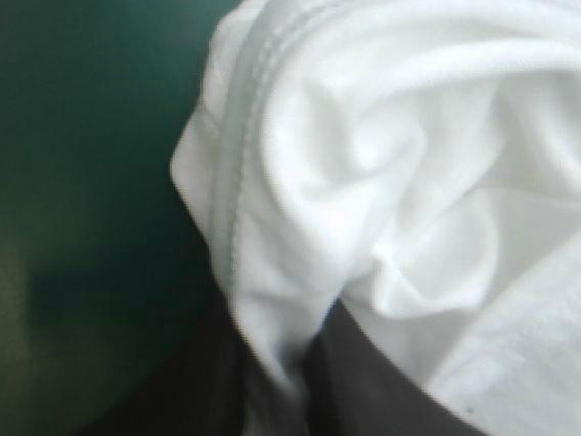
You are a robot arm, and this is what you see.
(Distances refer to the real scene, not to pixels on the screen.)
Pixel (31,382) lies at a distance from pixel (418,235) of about 0.099 m.
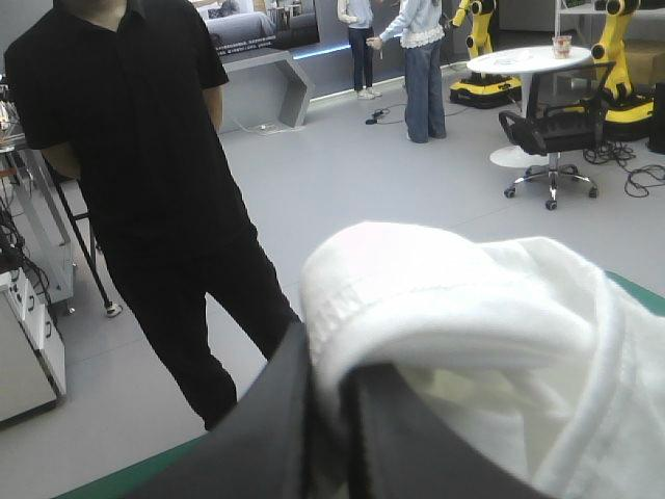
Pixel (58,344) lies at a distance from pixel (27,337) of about 0.384 m.
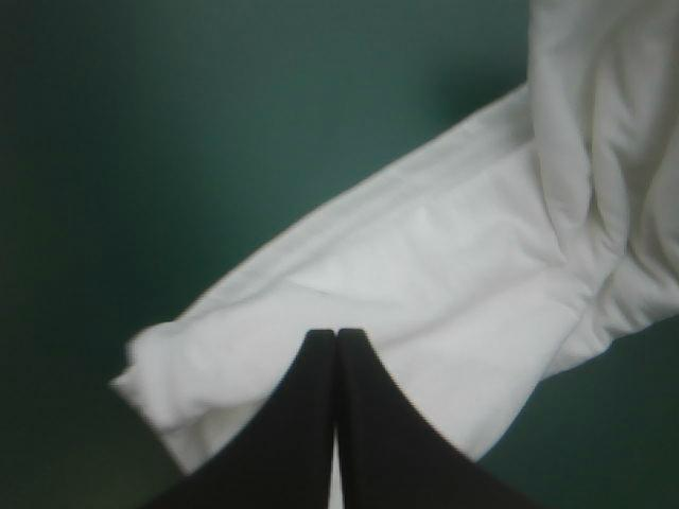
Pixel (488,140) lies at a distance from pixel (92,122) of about 0.195 m.
